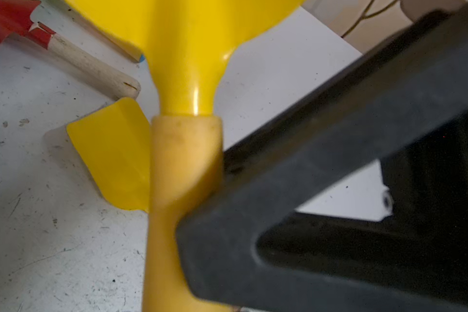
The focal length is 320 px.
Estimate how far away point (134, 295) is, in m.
0.242
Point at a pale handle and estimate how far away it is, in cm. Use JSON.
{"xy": [121, 83], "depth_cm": 30.6}
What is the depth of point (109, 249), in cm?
25.1
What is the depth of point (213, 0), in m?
0.085
